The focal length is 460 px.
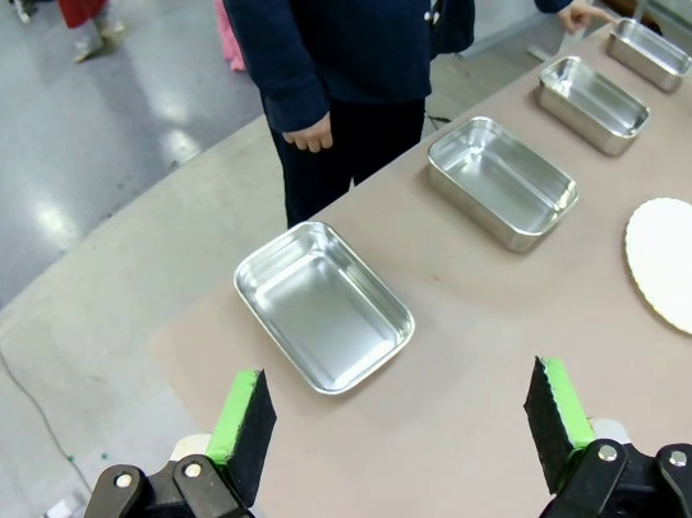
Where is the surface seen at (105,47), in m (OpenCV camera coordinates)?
(-1.520, -1.324, 2.429)

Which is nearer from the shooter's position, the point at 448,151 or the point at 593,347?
the point at 593,347

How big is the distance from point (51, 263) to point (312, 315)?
1638 mm

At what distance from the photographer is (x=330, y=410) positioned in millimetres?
472

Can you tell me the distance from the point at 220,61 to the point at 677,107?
7.032 feet

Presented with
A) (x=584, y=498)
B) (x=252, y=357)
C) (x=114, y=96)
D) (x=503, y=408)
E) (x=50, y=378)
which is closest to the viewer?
(x=584, y=498)

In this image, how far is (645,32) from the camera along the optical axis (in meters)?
0.768

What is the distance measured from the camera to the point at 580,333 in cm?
50.1

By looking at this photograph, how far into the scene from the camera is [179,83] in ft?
7.084

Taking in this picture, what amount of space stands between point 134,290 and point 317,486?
1379 mm

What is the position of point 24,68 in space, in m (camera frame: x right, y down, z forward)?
(-2.207, -1.303, 2.437)

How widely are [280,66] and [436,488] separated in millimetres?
552

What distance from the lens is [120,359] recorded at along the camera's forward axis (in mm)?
1452

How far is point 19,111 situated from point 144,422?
6.875 ft

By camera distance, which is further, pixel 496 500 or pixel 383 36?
pixel 383 36

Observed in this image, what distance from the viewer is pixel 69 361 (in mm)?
1445

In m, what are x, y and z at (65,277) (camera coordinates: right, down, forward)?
(-1.124, 0.073, 1.622)

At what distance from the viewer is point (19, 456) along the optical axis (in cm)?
125.3

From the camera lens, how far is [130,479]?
8.9cm

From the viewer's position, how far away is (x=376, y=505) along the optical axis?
16.51 inches

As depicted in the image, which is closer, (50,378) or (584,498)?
(584,498)

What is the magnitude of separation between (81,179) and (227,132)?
72.9cm

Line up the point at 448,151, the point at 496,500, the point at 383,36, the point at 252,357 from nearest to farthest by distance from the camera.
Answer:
the point at 496,500, the point at 252,357, the point at 448,151, the point at 383,36
